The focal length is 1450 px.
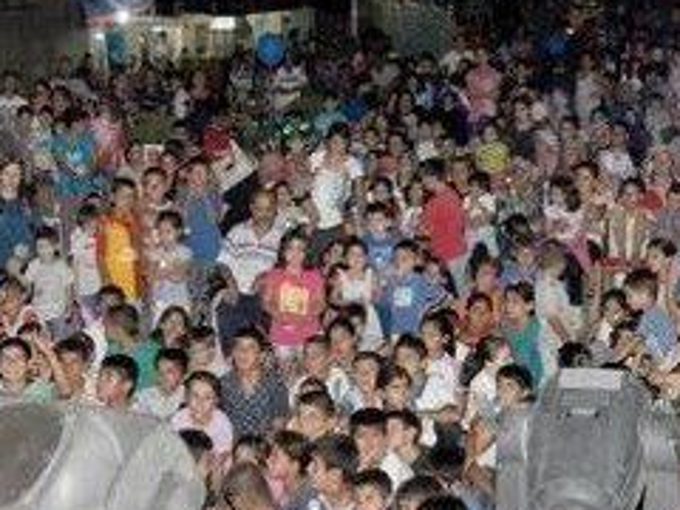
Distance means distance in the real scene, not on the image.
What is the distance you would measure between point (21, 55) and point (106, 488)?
24362mm

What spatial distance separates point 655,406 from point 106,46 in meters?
25.3

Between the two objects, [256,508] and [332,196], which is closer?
[256,508]

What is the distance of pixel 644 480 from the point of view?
382 cm

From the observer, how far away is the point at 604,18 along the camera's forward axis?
3301cm

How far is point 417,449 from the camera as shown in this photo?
6.70 m

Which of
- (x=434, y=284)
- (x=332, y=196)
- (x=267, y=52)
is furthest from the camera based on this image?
(x=267, y=52)

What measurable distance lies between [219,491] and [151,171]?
4.39 meters

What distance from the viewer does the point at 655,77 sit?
19081mm

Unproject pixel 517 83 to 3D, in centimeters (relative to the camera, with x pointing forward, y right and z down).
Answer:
(1674, 199, -195)

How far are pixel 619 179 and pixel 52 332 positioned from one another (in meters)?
4.31

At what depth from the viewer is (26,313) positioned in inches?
330

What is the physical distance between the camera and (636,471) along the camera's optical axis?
379 centimetres

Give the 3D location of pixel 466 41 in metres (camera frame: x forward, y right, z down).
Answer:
(26.88, 2.29, -3.93)

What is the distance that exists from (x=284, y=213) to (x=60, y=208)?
2287 mm

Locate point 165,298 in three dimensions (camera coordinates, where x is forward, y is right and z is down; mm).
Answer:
(9467, -1137, 289)

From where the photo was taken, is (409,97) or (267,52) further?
(267,52)

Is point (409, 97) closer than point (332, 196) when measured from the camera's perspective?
No

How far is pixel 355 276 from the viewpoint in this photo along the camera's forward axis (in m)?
8.91

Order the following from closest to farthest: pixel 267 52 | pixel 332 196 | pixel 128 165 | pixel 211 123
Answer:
pixel 332 196 < pixel 128 165 < pixel 211 123 < pixel 267 52

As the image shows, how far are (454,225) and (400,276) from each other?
3.73 ft

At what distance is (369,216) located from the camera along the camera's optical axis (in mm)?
9524

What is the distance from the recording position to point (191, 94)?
58.4 ft
